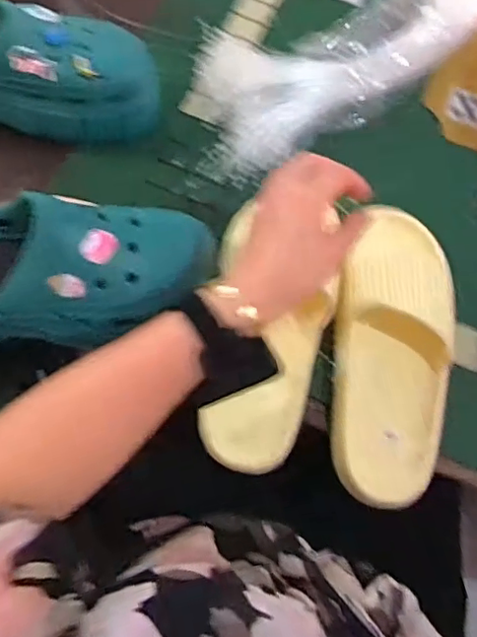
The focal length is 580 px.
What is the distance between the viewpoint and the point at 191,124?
0.60 meters

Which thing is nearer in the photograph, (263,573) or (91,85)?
(263,573)

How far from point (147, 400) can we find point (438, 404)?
0.879ft

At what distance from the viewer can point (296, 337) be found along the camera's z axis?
0.54m

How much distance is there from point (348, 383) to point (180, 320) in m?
0.19

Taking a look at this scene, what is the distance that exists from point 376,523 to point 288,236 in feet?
1.18

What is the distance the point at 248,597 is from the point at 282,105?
44.8cm

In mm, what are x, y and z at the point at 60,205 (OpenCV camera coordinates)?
(-140, -89, 451)

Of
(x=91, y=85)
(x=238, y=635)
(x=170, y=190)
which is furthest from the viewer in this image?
(x=170, y=190)

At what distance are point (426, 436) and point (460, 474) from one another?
0.07 m

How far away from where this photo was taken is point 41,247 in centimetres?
45.1

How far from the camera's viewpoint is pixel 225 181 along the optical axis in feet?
1.92

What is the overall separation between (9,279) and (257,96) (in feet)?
1.00

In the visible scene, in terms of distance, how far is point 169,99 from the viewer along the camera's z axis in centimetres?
59.2

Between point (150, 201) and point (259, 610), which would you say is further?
point (150, 201)

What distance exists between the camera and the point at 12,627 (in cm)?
28.5

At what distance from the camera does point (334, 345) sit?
20.95 inches

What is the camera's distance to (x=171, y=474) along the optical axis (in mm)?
600

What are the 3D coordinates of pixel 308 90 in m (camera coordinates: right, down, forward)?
(0.074, -0.240, 0.590)

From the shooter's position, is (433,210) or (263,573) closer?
(263,573)

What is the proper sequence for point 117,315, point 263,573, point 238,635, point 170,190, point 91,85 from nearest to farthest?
1. point 238,635
2. point 263,573
3. point 117,315
4. point 91,85
5. point 170,190

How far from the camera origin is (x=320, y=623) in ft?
1.11

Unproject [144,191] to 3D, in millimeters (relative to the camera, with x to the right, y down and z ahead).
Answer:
(-96, -130, 585)
